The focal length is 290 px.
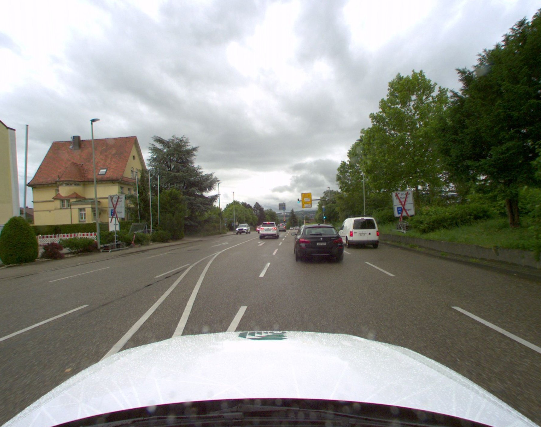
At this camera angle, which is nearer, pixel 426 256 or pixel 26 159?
pixel 426 256

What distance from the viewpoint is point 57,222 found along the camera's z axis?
4127cm

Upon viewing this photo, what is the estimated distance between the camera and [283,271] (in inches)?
363

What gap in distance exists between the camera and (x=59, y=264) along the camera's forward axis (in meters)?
14.3

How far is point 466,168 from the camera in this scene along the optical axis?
38.0ft

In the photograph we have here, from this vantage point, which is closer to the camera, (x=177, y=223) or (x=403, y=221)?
(x=403, y=221)

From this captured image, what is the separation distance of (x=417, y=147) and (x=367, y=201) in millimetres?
9718

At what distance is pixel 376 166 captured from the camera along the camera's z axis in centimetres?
2025

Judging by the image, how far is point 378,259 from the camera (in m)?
11.9

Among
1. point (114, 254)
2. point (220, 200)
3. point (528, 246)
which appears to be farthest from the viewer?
point (220, 200)

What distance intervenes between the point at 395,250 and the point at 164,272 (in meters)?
11.6

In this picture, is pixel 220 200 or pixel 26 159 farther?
pixel 220 200

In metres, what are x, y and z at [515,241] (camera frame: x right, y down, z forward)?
(7.38, 0.83, 9.18)

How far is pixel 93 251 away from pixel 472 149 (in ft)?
69.5

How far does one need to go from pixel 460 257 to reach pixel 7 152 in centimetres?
3504

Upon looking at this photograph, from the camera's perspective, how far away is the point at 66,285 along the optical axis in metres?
7.93

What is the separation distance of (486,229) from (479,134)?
15.2ft

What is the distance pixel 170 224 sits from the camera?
30.8 metres

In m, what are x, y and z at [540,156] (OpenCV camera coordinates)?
(6.61, -1.38, 7.54)

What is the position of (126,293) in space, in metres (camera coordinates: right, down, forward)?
(-3.28, 1.80, 6.48)

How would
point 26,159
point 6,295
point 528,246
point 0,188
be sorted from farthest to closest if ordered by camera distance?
1. point 0,188
2. point 26,159
3. point 528,246
4. point 6,295

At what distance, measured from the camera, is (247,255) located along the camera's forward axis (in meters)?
14.0

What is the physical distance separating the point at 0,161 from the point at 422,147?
35.0 meters
